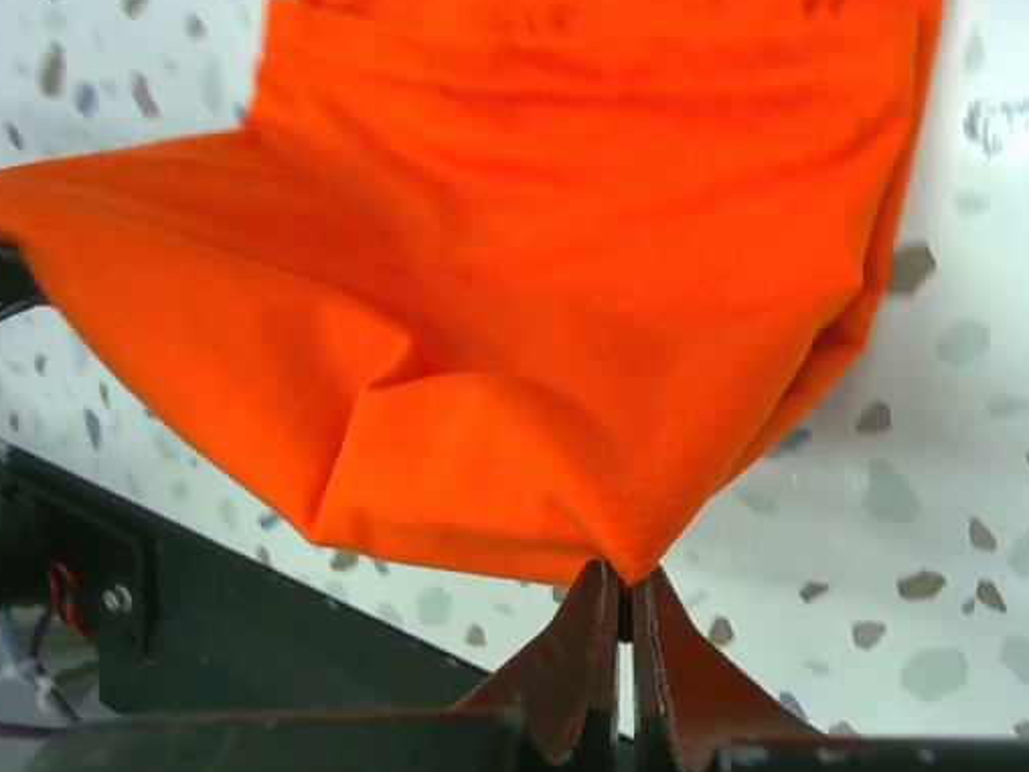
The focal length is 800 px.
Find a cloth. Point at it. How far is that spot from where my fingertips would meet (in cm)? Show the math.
Where the fingertips would meet: at (626, 582), depth ≈ 14.9 cm
Cloth: at (525, 256), depth ≈ 24.1 cm
Ahead = object depth − fingertip depth = 24.1 − 14.9 = 9.2 cm
Right of the fingertips ≈ -3.1 cm
Down from the fingertips ≈ -8.8 cm
Distance = √(ahead² + right² + down²) = √(9.2² + (-3.1)² + (-8.8)²) = 13.1 cm
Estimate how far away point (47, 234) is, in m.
0.19
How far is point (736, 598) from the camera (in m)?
0.26
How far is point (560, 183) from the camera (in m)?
0.24
